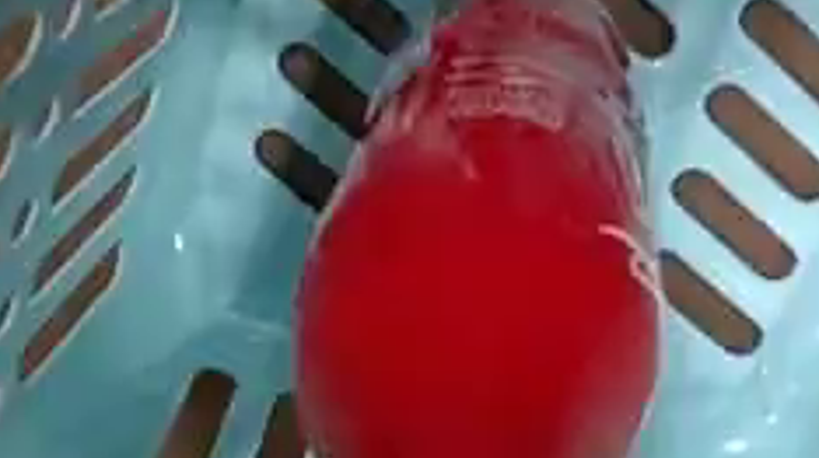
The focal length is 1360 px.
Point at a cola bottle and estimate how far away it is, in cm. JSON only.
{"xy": [460, 302], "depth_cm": 16.4}
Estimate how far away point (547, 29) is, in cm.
24.3
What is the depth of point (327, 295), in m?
0.175
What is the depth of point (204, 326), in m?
0.323
